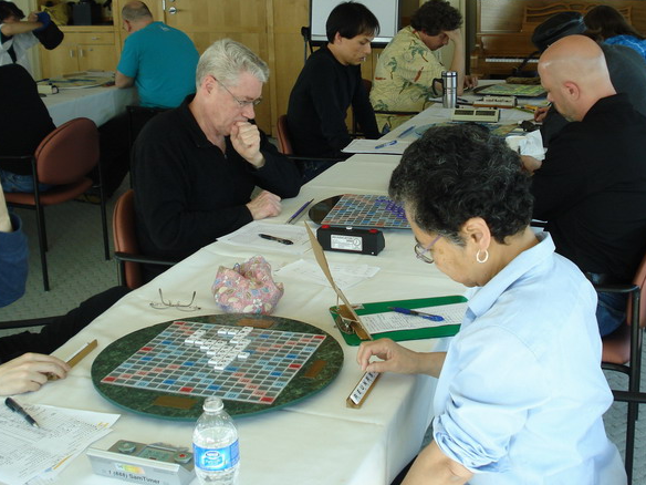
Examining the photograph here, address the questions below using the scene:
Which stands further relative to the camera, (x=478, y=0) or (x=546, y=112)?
(x=478, y=0)

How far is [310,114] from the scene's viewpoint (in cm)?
400

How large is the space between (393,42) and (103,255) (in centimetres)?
213

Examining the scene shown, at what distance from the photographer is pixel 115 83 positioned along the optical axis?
5.54m

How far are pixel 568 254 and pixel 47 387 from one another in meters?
1.61

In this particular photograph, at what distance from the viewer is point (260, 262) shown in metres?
1.76

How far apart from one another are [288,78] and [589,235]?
5.08 metres

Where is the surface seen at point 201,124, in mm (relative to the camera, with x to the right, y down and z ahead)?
(-384, -373, 2479)

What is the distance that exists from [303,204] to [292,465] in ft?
4.99

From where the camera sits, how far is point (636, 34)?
4376mm

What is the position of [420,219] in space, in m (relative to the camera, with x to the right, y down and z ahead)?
(0.16, -0.04, 1.27)

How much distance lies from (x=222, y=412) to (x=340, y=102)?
3.15 meters

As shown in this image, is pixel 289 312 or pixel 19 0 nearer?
pixel 289 312

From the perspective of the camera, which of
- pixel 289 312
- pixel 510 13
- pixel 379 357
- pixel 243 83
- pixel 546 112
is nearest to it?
pixel 379 357

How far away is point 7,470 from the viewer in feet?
3.64

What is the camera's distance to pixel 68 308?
11.8 ft

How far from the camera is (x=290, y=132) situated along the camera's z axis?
4.00 meters

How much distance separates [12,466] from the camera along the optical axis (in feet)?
3.67

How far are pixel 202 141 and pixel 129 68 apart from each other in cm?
320

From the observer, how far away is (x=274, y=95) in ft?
23.6

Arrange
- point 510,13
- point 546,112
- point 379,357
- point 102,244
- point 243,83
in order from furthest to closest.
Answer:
point 510,13 → point 102,244 → point 546,112 → point 243,83 → point 379,357

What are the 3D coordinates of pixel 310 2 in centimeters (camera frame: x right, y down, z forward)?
(-11, -204, 669)

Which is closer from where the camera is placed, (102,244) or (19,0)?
(102,244)
